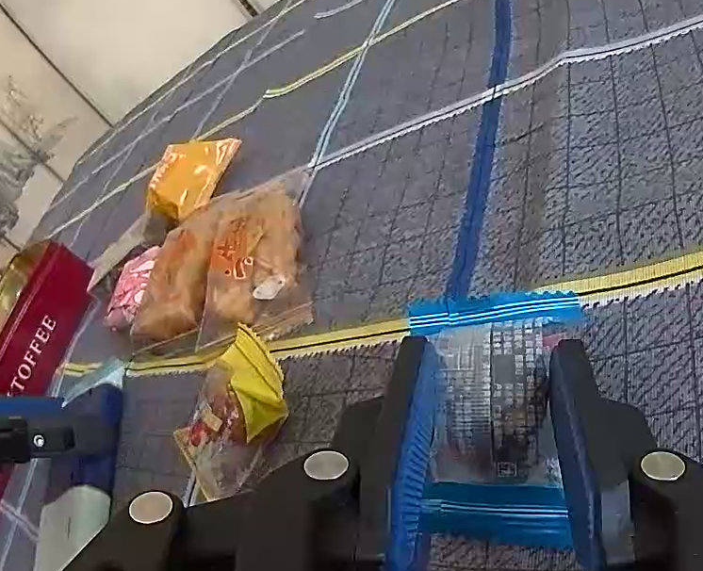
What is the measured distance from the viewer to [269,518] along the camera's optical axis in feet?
0.25

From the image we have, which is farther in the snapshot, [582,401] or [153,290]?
[153,290]

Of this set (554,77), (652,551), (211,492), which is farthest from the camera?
(554,77)

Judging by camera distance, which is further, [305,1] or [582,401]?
[305,1]

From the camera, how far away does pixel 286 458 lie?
182 millimetres

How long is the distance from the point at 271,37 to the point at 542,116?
1.396ft

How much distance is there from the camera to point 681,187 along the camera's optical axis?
0.450 ft

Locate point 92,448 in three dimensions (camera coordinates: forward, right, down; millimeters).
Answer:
(249, -125, 78)

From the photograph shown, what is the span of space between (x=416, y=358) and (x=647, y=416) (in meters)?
0.05

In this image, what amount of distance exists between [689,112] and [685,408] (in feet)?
0.32

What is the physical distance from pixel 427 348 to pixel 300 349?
0.10 m

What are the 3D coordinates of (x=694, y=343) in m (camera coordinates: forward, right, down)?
(0.114, 0.076, 0.015)

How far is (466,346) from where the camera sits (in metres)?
0.12

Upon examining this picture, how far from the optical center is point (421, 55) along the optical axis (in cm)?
29.2

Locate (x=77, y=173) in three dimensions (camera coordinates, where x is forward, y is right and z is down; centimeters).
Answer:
(88.8, -46.8, -16.6)

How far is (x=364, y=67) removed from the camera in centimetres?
33.0

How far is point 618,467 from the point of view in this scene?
76mm

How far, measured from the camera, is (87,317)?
409mm

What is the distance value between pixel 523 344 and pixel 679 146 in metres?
0.09

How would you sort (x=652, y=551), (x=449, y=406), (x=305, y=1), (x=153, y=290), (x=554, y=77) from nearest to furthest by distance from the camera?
1. (x=652, y=551)
2. (x=449, y=406)
3. (x=554, y=77)
4. (x=153, y=290)
5. (x=305, y=1)

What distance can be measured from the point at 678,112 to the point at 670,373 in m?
0.09

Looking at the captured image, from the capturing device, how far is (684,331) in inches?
4.62

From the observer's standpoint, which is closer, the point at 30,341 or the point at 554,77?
the point at 554,77
